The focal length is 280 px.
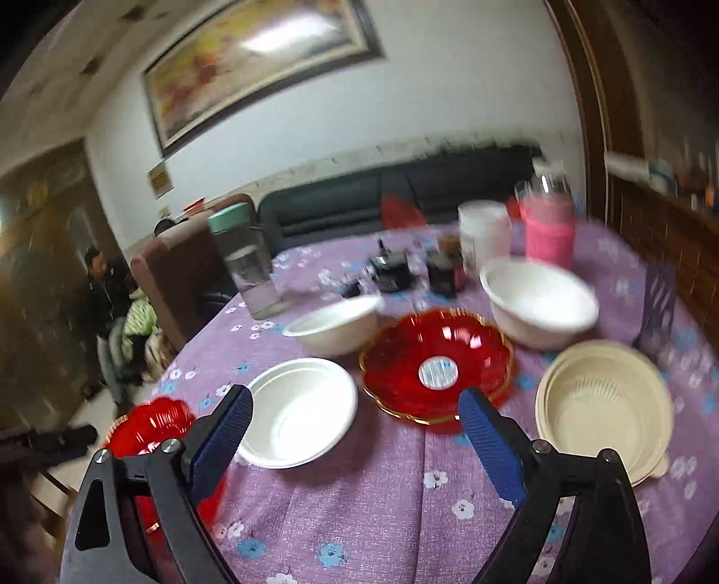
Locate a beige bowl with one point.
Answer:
[601,404]

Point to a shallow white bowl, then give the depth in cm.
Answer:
(301, 418), 28.4 cm

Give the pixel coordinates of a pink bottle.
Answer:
(550, 229)

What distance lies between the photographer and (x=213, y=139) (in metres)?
1.56

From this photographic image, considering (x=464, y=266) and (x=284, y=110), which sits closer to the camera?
(x=464, y=266)

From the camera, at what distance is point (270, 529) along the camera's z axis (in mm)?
178

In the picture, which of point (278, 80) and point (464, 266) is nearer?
point (464, 266)

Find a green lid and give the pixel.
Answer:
(228, 218)

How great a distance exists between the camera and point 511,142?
1.21m

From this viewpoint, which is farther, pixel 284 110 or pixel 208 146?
pixel 208 146

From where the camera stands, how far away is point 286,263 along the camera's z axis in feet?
2.25

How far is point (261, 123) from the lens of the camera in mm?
1464

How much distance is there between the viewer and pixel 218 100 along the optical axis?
1.37 meters

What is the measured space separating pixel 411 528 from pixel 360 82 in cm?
185.0

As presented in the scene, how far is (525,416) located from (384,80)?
174.1cm

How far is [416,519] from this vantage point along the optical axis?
0.550ft

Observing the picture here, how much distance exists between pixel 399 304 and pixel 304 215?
129.7cm

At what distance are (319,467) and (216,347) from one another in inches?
12.20

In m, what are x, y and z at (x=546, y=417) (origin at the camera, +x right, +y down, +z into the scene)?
(0.149, 0.084, 0.166)

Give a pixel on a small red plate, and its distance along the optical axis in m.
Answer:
(435, 364), 0.301 m

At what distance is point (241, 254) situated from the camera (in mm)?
433

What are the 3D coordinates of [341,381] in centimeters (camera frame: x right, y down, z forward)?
(-1.3, 6.8, 26.0)
